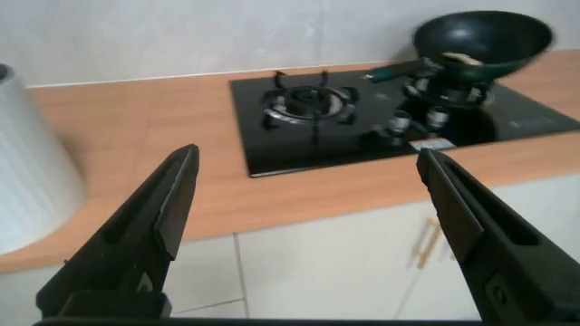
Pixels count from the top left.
more distant: the holder located at (33, 172) or the stove located at (381, 118): The stove
which farther the spot at (237, 301) or the spot at (163, 40): The spot at (163, 40)
the spot at (289, 128) minus the spot at (326, 217) depth: 0.171m
